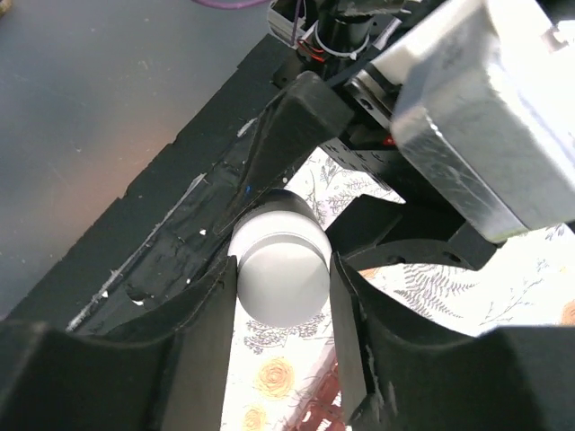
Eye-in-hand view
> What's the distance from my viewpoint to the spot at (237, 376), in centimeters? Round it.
Around 34 cm.
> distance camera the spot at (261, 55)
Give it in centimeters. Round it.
The spot at (261, 55) sits about 43 cm away.
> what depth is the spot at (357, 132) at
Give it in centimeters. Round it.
Depth: 17 cm.
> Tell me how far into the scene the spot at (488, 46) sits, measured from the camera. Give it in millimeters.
Roughly 63 mm.
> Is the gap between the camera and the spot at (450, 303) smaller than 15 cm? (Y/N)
N
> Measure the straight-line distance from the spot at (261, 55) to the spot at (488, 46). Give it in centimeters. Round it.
approx 41 cm
